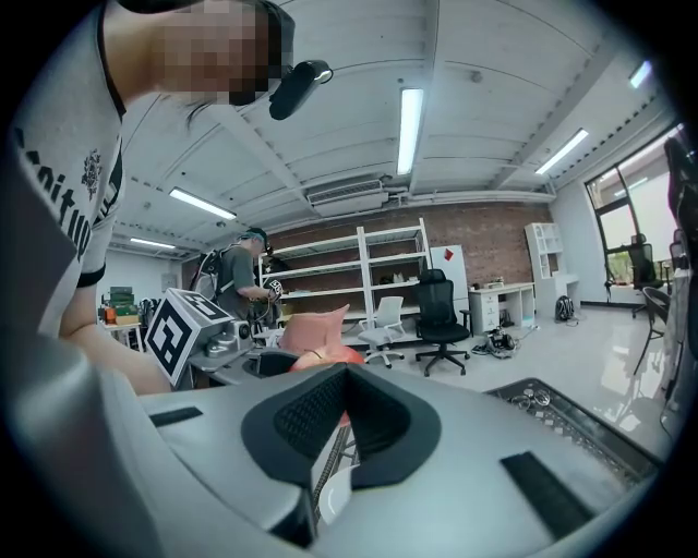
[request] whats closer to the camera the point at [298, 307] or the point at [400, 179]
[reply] the point at [400, 179]
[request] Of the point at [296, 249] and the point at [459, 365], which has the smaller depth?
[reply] the point at [459, 365]
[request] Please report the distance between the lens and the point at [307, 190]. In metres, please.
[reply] roughly 2.52 m
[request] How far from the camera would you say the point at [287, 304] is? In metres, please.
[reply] roughly 2.86 m
